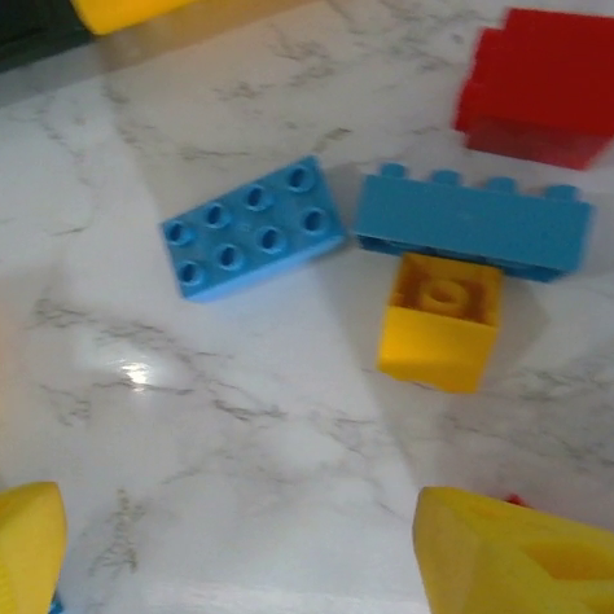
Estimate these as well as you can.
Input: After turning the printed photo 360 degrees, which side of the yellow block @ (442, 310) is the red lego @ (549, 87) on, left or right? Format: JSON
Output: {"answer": "right"}
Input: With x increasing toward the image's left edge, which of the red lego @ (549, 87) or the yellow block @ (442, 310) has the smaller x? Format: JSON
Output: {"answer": "the red lego"}
